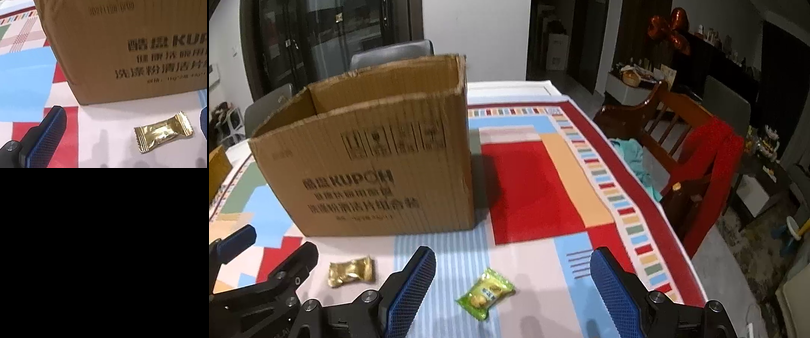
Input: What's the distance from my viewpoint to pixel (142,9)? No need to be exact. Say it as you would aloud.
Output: one hundred twenty-three millimetres
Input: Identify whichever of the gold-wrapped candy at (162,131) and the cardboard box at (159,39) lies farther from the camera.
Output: the gold-wrapped candy
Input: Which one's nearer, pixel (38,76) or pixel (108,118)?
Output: pixel (108,118)
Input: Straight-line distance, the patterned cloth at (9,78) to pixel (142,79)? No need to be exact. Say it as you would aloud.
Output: two hundred thirty-two millimetres
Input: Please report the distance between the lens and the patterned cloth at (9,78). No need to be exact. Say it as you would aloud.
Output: two hundred ninety-five millimetres
